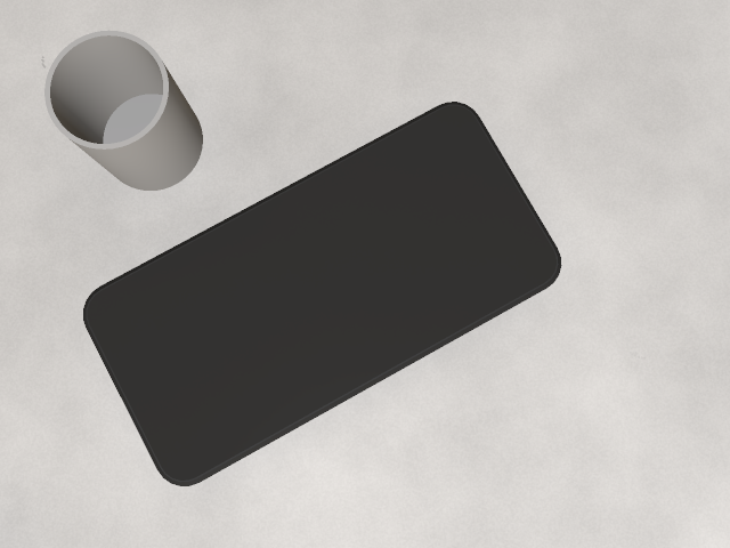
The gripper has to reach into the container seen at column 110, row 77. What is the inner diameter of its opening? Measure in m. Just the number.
0.032

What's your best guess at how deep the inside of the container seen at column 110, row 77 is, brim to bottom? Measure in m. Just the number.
0.045

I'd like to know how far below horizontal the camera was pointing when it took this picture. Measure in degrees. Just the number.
82

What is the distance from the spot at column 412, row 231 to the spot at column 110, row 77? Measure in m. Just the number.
0.109

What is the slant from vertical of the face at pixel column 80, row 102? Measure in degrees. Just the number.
0

